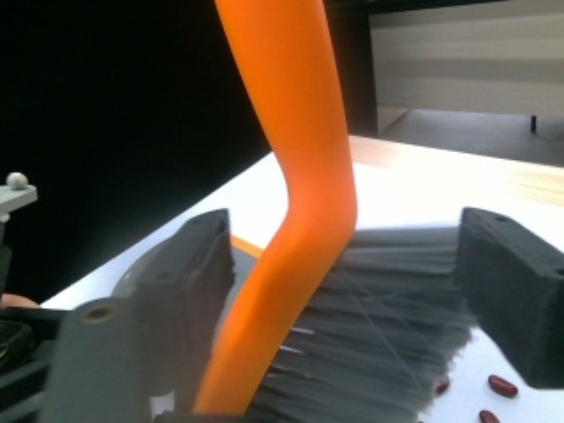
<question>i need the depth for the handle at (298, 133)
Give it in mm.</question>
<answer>81</answer>
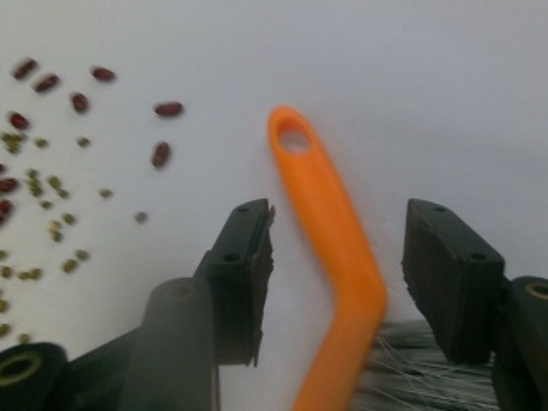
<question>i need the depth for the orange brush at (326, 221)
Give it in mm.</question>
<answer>156</answer>
